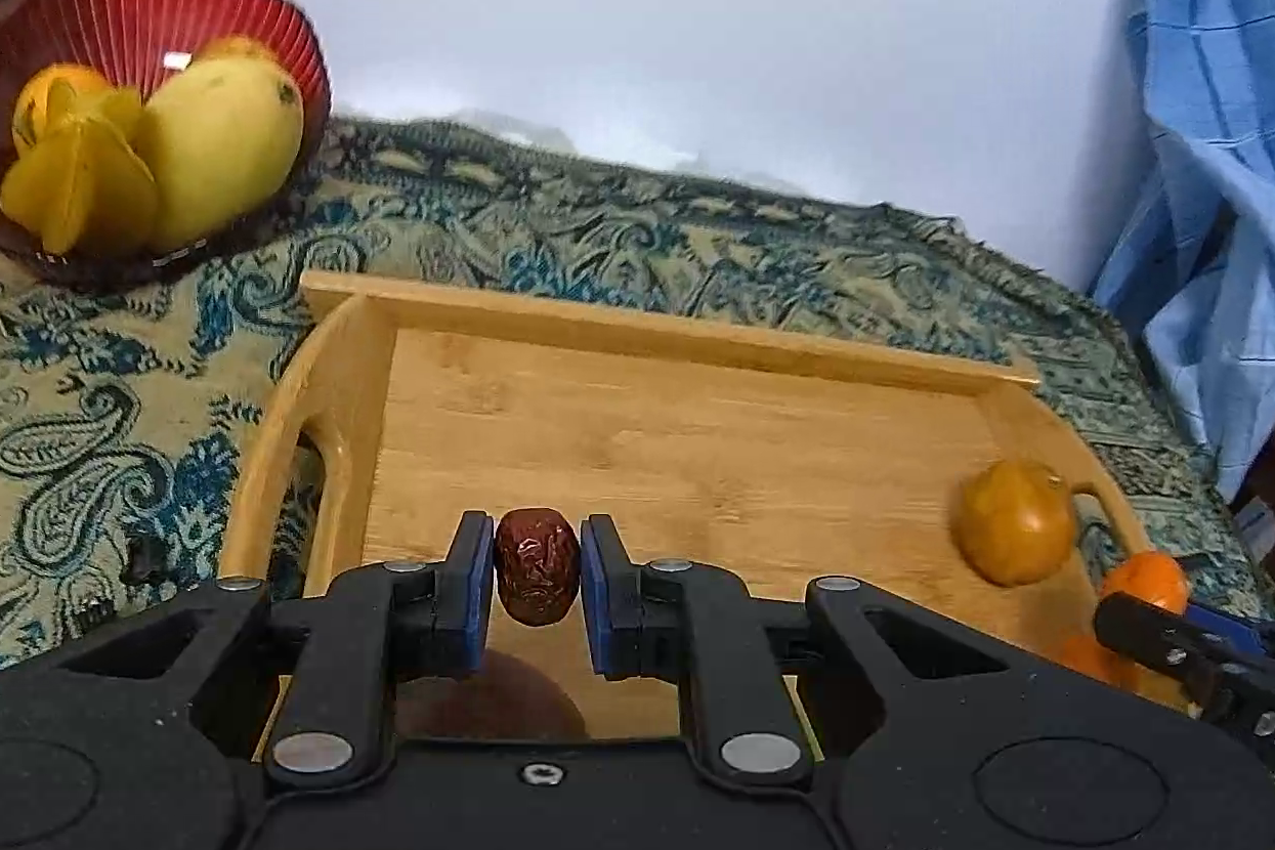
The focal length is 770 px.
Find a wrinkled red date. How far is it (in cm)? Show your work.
Position in the image: (536, 549)
Opposite edges: (537, 508), (537, 625)
Size in pixels = 625 - 508 = 117 px
True size ≈ 2.3 cm
Depth = focal length * true size / size in pixels = 770 * 2.3 / 117 = 15.1 cm
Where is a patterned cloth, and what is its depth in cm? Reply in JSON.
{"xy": [30, 424], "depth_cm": 25.9}
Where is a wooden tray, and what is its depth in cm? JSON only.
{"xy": [775, 457], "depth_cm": 30.6}
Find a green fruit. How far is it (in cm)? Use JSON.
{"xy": [217, 137], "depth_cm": 31.3}
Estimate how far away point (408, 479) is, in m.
0.27
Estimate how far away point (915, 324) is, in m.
0.43
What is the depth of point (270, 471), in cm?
21.6
